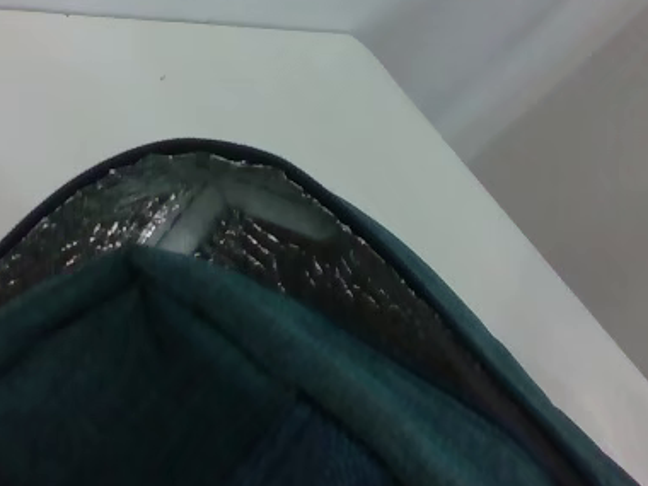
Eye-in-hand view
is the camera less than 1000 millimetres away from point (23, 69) Yep.
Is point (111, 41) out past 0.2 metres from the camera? Yep.
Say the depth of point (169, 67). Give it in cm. 60.7 centimetres.
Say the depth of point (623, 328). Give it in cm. 152.7 centimetres.
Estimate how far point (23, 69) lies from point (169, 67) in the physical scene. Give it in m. 0.125 metres.
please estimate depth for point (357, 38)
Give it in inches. 34.2 inches.
